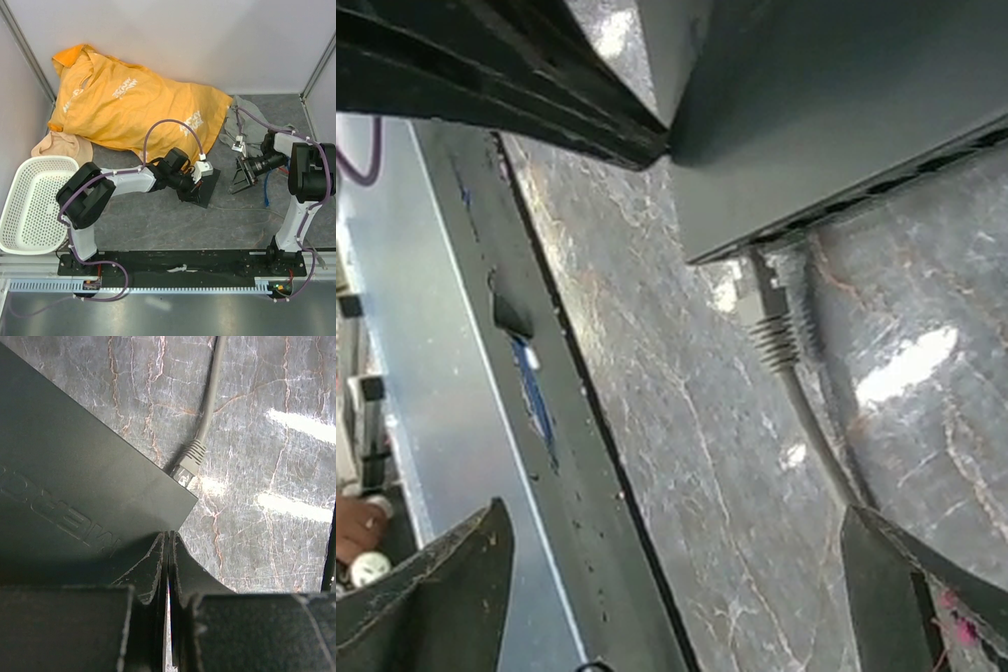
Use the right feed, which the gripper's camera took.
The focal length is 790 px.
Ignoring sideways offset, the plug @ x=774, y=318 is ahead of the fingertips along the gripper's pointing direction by 7.8 centimeters.
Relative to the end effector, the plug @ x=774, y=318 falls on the right.
